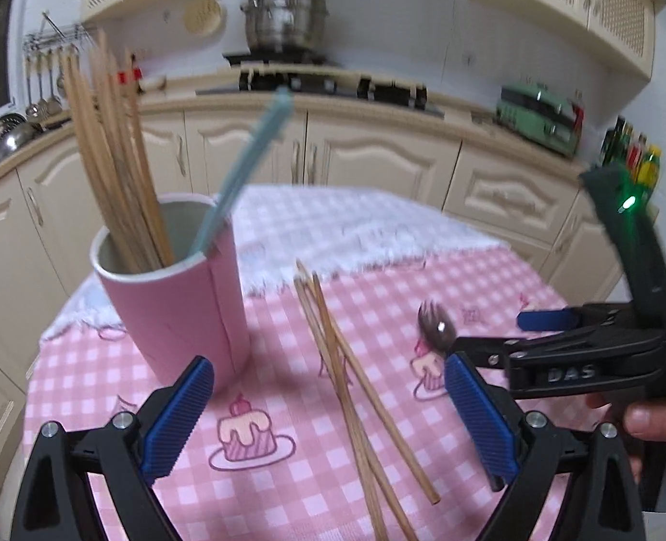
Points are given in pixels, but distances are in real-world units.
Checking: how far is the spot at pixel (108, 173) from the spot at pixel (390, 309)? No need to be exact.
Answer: Around 242 mm, point to point.
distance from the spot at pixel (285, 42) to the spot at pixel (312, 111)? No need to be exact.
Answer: That's roughly 361 mm.
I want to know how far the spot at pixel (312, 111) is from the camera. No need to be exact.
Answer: About 698 mm from the camera.
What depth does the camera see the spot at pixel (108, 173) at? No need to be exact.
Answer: It's 128 mm away.
